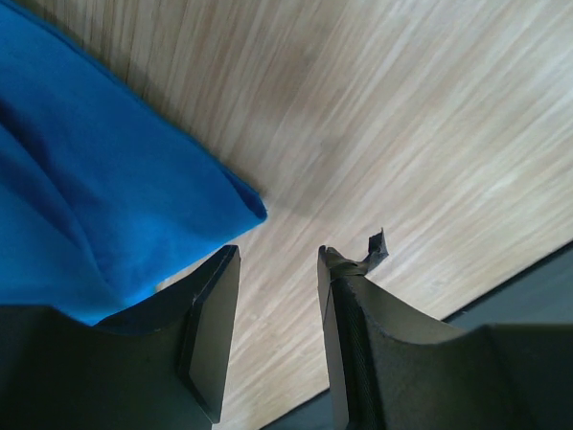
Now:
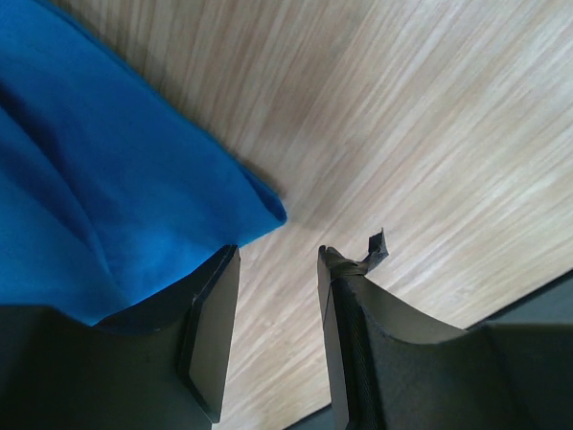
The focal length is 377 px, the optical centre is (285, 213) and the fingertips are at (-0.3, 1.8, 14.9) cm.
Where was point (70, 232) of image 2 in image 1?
[59, 232]
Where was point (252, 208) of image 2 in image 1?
[234, 206]
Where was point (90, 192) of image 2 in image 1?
[76, 193]
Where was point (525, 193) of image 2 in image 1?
[490, 190]
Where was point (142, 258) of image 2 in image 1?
[130, 255]
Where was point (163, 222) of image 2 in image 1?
[150, 221]
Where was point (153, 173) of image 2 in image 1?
[138, 174]
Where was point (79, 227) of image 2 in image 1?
[68, 227]
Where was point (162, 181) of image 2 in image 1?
[146, 181]
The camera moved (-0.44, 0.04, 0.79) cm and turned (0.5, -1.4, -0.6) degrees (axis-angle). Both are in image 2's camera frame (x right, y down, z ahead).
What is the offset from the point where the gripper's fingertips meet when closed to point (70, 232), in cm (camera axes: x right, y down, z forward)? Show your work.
In image 1: (59, 232)
Lens distortion: small
Without the rotation = (59, 232) rotated by (-0.5, 1.4, 0.6) degrees = (71, 233)
Parallax in x = 71 - 70 = 1 px, too small to triangulate
Estimated depth ≈ 13.9 cm
Right of the camera = (x - centre x) * depth / focal length = (70 - 285) * 13.9 / 377 = -7.9 cm
Down from the camera = (y - centre y) * depth / focal length = (232 - 213) * 13.9 / 377 = 0.7 cm
From the fingertips = (right, down, depth) - fingertips = (-7.9, 0.7, 13.9) - (-0.3, 1.8, 14.9) = (-7.6, -1.1, -1.0) cm
Would closing now pinch that exact spot? no
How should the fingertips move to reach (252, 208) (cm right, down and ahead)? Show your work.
In image 1: (234, 206)
Lens distortion: small
Without the rotation = (234, 206) rotated by (-0.5, 1.4, 0.6) degrees = (243, 209)
Parallax in x = 243 - 252 = -9 px, too small to triangulate
Estimated depth ≈ 14.4 cm
Right of the camera = (x - centre x) * depth / focal length = (252 - 285) * 14.4 / 377 = -1.3 cm
Down from the camera = (y - centre y) * depth / focal length = (208 - 213) * 14.4 / 377 = -0.2 cm
From the fingertips = (right, down, depth) - fingertips = (-1.3, -0.2, 14.4) - (-0.3, 1.8, 14.9) = (-1.0, -2.0, -0.5) cm
Would closing now pinch that exact spot? maybe
